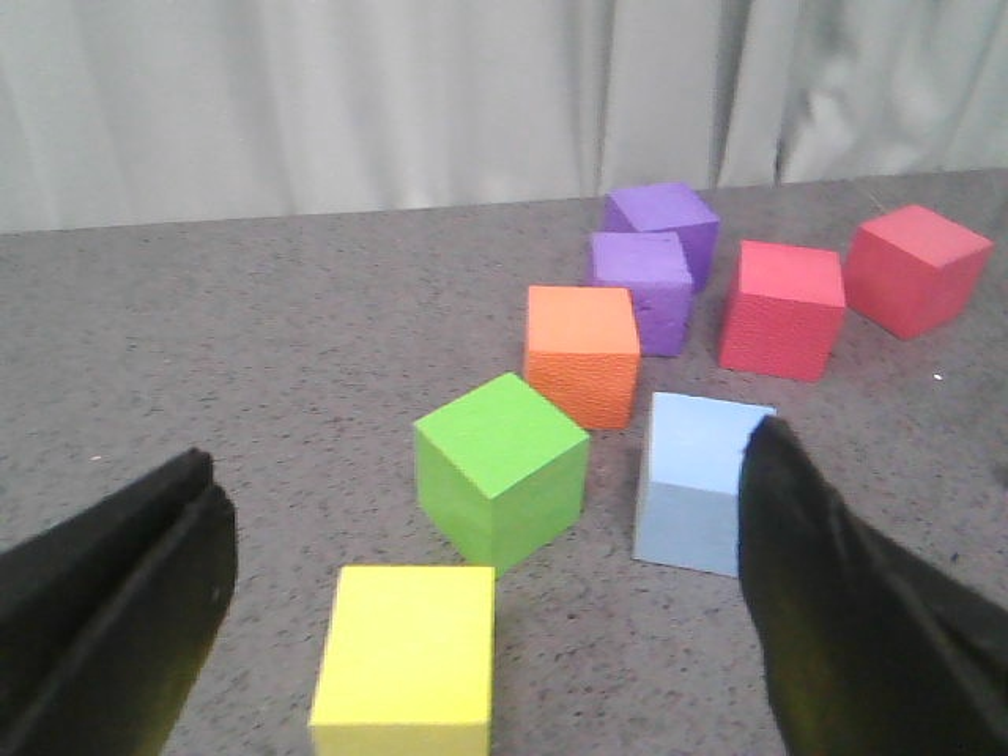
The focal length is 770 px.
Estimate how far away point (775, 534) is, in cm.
9.5
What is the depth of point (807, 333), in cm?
46.6
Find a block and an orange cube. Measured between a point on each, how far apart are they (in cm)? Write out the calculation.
Block: pixel (403, 685), depth ~ 26.9 cm
Orange cube: pixel (583, 345), depth ~ 41.7 cm
Difference in the image plane ~ 14.0 cm
Depth difference = 41.7 - 26.9 = 14.8 cm
Straight-line distance = sqrt(difference in the image plane**2 + depth difference**2) = sqrt(14.0**2 + 14.8**2) = 20.4 cm
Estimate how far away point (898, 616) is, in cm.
7.2
